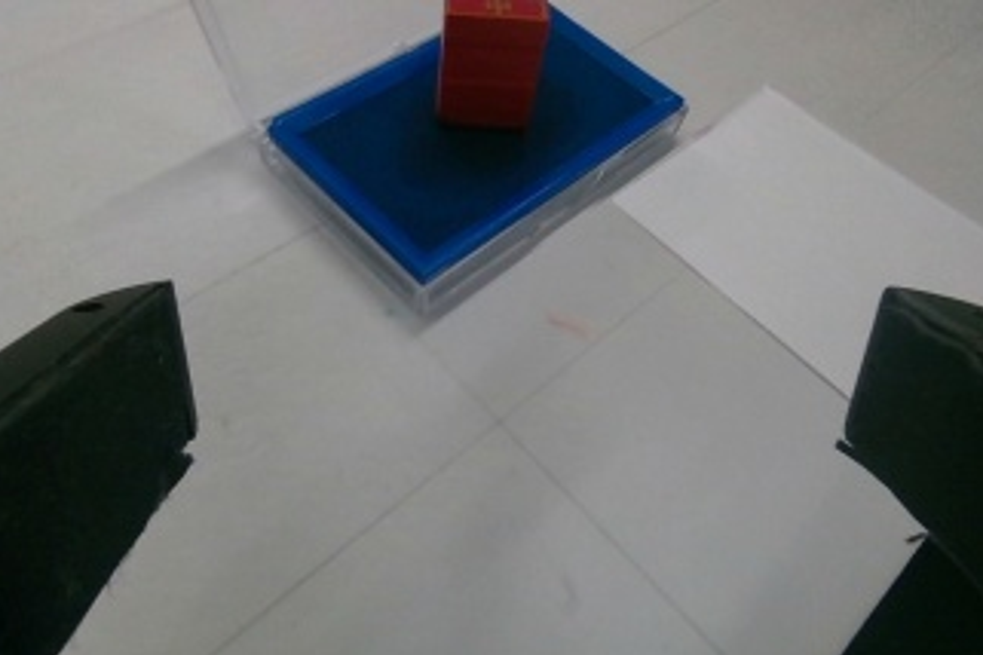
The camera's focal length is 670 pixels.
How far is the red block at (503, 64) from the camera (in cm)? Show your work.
Actual span ≈ 3.3 cm
Endpoints: (438, 59), (539, 67)
Span in pixels = √((539 − 438)² + (67 − 59)²) = 101 px
Distance from the camera = focal length × actual span ÷ span in pixels = 670 × 3.3 ÷ 101 = 21.9 cm
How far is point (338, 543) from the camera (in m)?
0.173
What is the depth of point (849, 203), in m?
0.254
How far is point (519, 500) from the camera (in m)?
0.184
